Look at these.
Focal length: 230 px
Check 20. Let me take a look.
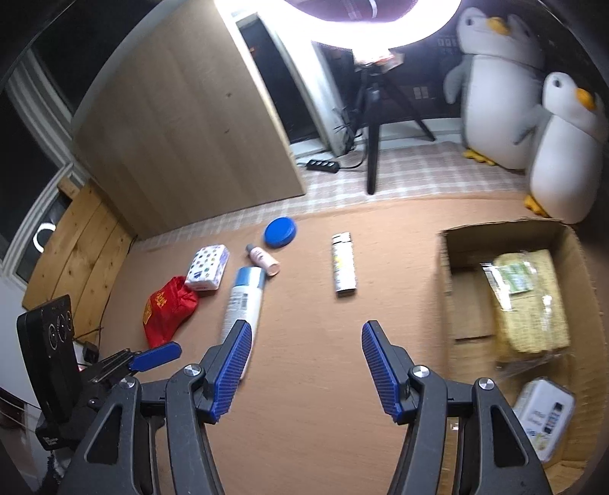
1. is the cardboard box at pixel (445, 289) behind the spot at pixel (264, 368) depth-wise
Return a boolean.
False
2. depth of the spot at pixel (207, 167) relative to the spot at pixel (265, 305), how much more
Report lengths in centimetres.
8.4 cm
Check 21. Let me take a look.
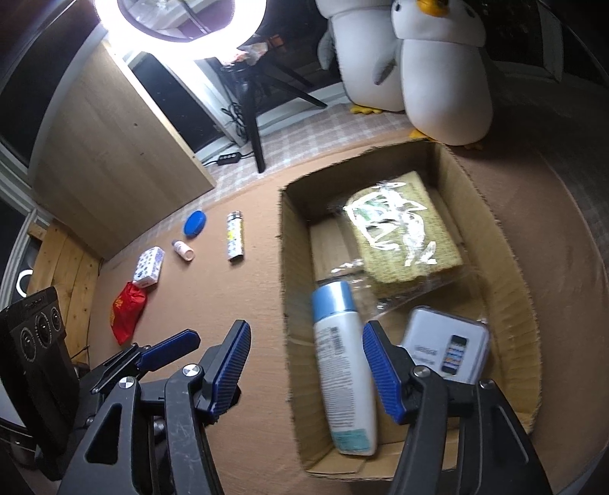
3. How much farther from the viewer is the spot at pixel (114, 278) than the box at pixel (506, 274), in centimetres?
38.5 cm
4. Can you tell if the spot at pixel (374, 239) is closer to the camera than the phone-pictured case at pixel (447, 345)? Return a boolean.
False
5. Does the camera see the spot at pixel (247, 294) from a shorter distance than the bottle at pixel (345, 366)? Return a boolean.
False
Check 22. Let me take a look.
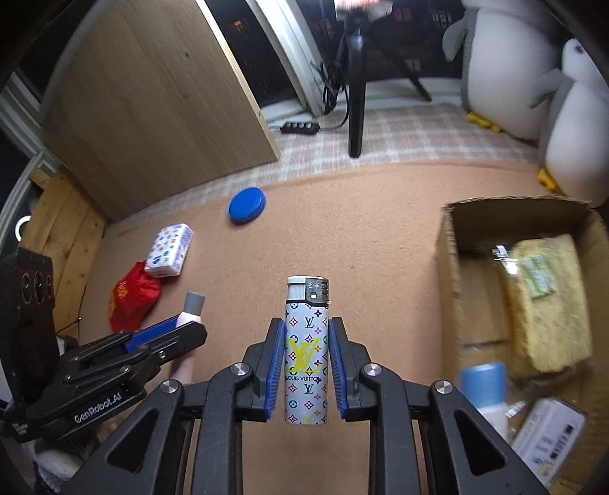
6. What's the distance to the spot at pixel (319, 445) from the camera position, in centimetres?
15.1 cm
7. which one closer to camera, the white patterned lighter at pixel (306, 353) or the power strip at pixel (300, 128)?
The white patterned lighter
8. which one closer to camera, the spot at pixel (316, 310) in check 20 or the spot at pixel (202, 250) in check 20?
The spot at pixel (316, 310) in check 20
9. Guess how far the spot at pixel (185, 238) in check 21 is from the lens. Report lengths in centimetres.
38.9 cm
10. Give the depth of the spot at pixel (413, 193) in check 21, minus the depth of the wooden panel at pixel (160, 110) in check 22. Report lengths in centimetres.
-5.9 cm
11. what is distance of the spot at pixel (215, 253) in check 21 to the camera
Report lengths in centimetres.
33.3 cm
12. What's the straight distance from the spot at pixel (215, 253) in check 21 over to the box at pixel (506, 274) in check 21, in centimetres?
35.1 cm
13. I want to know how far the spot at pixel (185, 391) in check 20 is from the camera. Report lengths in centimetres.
6.3 cm
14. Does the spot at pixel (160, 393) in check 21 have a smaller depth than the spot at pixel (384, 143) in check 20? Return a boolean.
True
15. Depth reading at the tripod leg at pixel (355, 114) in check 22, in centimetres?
23.4 cm
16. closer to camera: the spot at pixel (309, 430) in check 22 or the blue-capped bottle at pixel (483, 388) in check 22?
The blue-capped bottle at pixel (483, 388) in check 22
